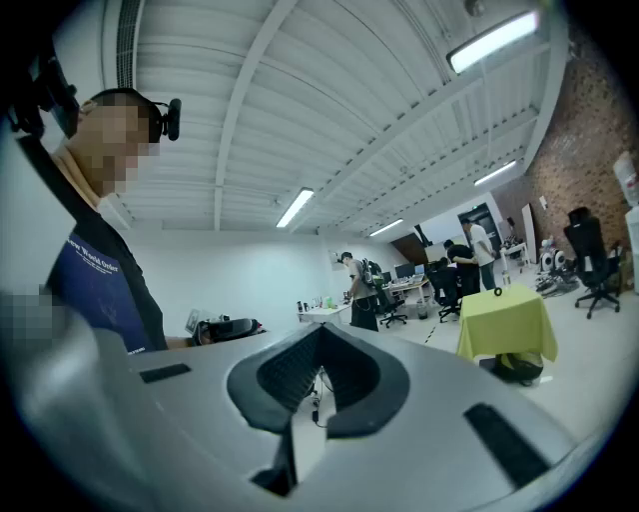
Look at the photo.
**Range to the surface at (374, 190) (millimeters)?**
3038 mm

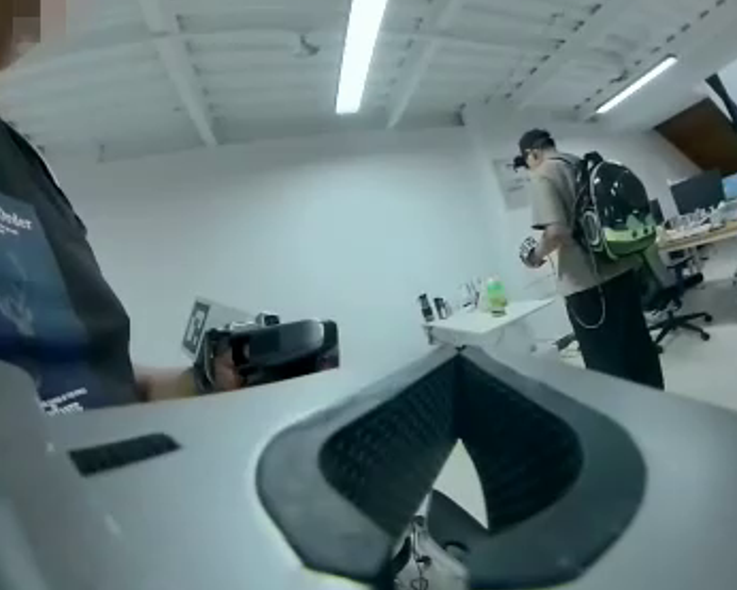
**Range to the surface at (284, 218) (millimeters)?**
2845 mm

